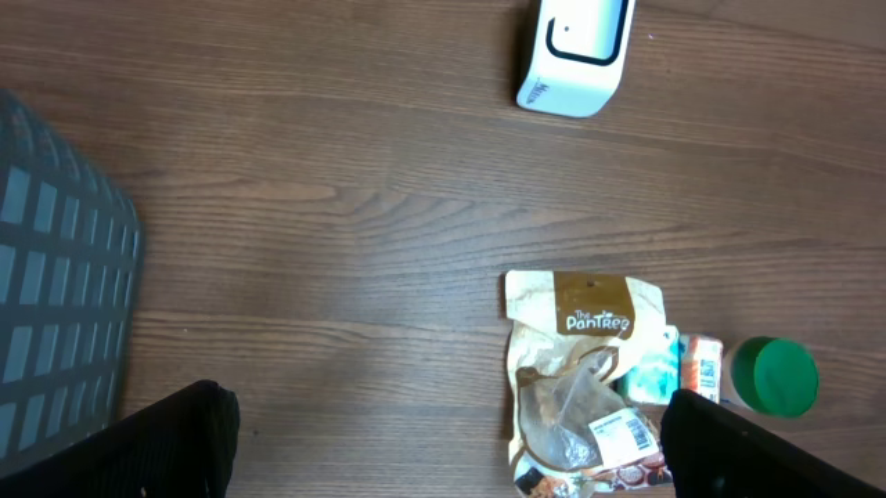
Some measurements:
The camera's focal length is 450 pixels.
Operator: Does the green lid @ (773, 364) fit in 0.035 meters of space side to side?
Robot: nope
Operator: So which is further, the green lid @ (773, 364) or the grey basket @ (72, 235)?
Robot: the green lid
Operator: From the green lid @ (773, 364), how far is the grey basket @ (72, 235) (m)?
Robot: 0.520 meters
